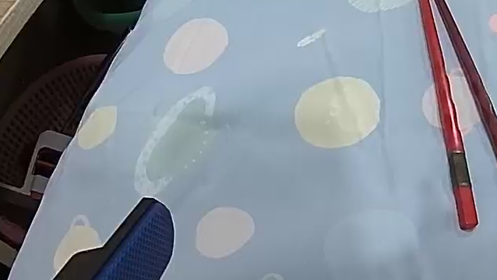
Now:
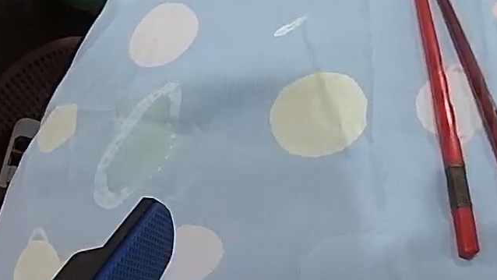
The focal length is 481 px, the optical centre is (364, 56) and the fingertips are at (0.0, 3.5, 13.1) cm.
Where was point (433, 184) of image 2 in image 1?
[437, 169]
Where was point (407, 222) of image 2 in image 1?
[414, 201]
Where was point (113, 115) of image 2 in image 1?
[151, 115]
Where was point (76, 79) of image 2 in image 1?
[113, 87]
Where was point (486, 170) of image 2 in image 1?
[484, 157]
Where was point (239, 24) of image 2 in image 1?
[264, 36]
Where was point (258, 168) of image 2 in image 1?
[283, 158]
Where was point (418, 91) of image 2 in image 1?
[424, 92]
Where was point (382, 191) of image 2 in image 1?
[393, 176]
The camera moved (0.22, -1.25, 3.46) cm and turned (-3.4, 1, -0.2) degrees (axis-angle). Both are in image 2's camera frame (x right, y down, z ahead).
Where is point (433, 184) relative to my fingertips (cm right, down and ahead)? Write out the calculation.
Match in image 1: (437, 169)
Lens distortion: small
Corrected for the turn = (437, 169) rotated by (3.4, -1, 0.2) degrees = (427, 139)
Disparity in y = 139 − 184 = -45 px
Pixels from centre = 139 − 56 = 83 px
Depth = (focal length × move down − pixels from centre × move ahead) ÷ disparity = (481 × (-1.25) − 83 × 3.46) ÷ (-45) = (-601.25 − 287.18) ÷ (-45) = -888.43 ÷ (-45) = 19.7 cm
Right of the camera ≈ 2.9 cm
Down from the camera ≈ 5.4 cm
From the fingertips = (right, down, depth) − fingertips = (2.9, 5.4, 19.7) − (0.0, 3.5, 13.1) = (2.9, 1.9, 6.6) cm
Would the fingertips close on that exact spot? no
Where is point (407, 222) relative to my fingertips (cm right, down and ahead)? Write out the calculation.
Match in image 1: (414, 201)
Lens distortion: small
Corrected for the turn = (414, 201) rotated by (3.4, -1, 0.2) degrees = (404, 170)
Disparity in y = 170 − 222 = -52 px
Pixels from centre = 170 − 56 = 114 px
Depth = (focal length × move down − pixels from centre × move ahead) ÷ disparity = (481 × (-1.25) − 114 × 3.46) ÷ (-52) = (-601.25 − 394.44) ÷ (-52) = -995.69 ÷ (-52) = 19.1 cm
Right of the camera ≈ 1.7 cm
Down from the camera ≈ 6.9 cm
From the fingertips = (right, down, depth) − fingertips = (1.7, 6.9, 19.1) − (0.0, 3.5, 13.1) = (1.7, 3.4, 6.0) cm
Would the fingertips close on that exact spot? no
